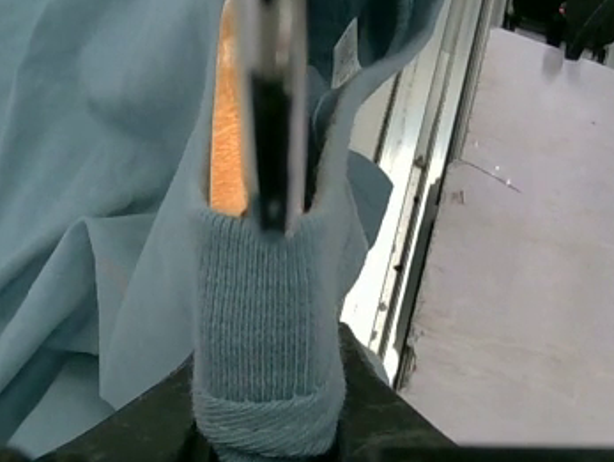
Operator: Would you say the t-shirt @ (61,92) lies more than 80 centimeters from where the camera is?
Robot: no
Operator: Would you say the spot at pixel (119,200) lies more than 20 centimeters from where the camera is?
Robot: yes
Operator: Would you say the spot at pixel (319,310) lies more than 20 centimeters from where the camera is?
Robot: no
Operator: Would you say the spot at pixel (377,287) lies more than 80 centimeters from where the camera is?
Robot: no
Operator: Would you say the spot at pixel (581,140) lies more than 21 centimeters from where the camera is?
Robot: yes
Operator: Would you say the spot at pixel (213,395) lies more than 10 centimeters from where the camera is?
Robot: no
